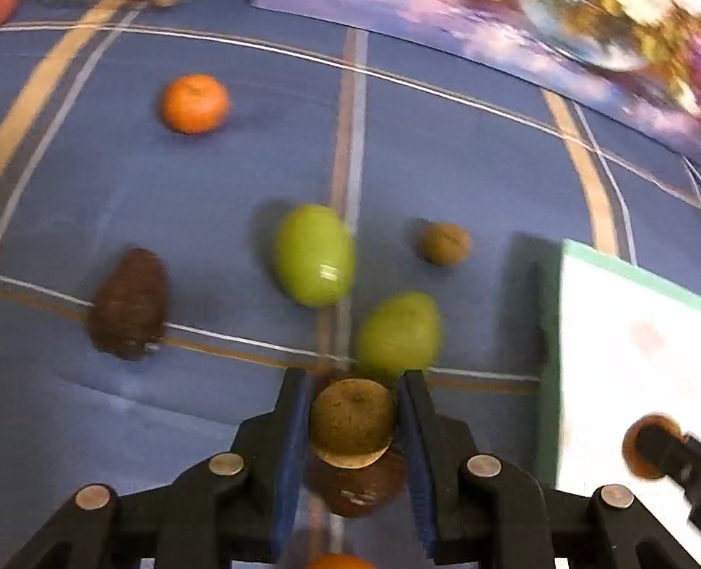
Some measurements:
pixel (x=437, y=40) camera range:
14 inches
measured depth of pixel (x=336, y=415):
4 inches
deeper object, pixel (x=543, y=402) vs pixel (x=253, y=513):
Pixel (x=543, y=402)
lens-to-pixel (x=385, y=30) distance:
14 inches
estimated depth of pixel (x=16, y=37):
10 inches
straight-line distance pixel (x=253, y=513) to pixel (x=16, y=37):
16 inches
